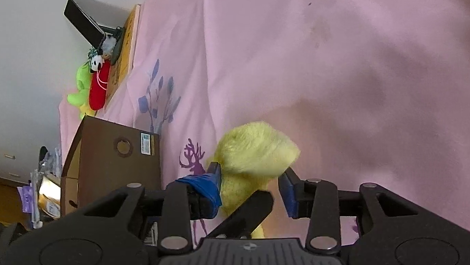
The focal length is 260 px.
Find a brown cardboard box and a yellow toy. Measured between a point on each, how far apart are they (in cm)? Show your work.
Brown cardboard box: pixel (110, 156), depth ≈ 27.6 cm
Yellow toy: pixel (254, 154), depth ≈ 13.5 cm
Gap in the image plane ≈ 17.9 cm
Depth gap = 27.6 - 13.5 = 14.1 cm
Distance = √(gap in the image plane² + depth gap²) = √(17.9² + 14.1²) = 22.8 cm
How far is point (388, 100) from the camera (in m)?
0.138
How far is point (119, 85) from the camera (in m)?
0.534
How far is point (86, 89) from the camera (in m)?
0.697
